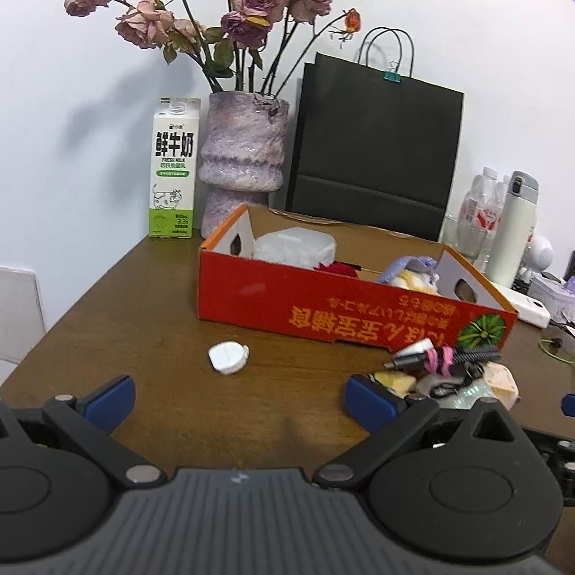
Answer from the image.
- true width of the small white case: 3.2 centimeters
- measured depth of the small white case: 25.4 centimeters
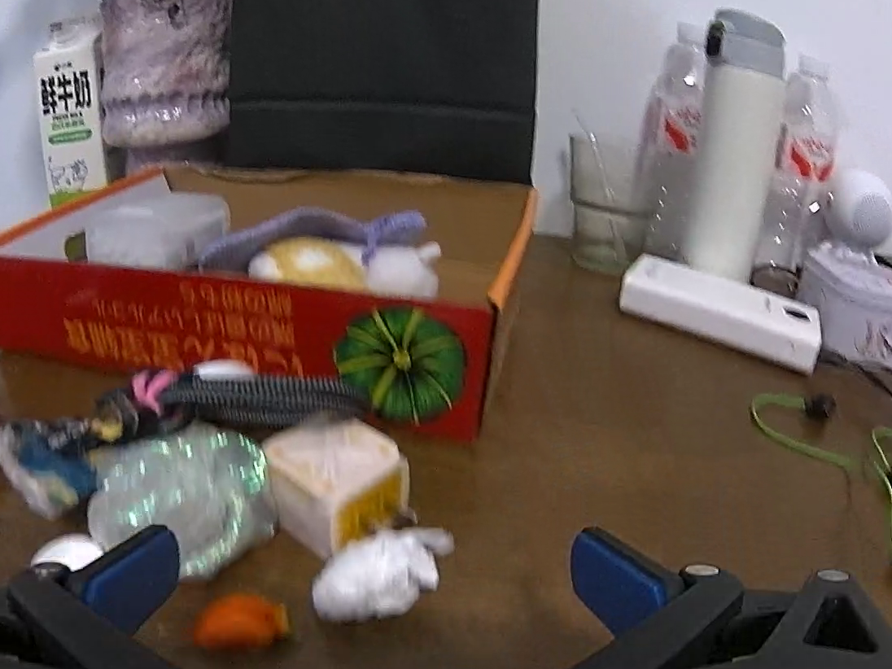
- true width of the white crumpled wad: 2.9 centimeters
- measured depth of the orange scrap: 17.6 centimeters
